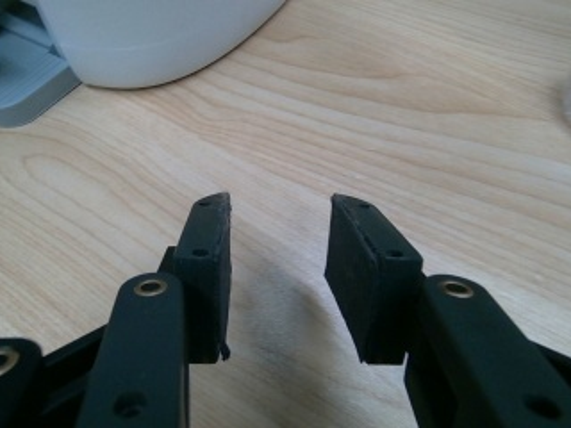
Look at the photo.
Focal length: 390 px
How far back from the lens is the spot at x=529, y=243?
Answer: 138 mm
For the log: distance between the spot at x=66, y=295 and the spot at x=234, y=264?
Answer: 53 mm
is the spot at x=370, y=266 further away than 30 mm from cam
Answer yes or no.
Answer: yes
Tell me how far into the scene the spot at x=534, y=52 sits, measured from the camera.
Answer: 197 mm
Report the depth value at the spot at x=523, y=298.
Answer: 127 mm
Say the depth of the spot at x=66, y=295.
Answer: 114 mm
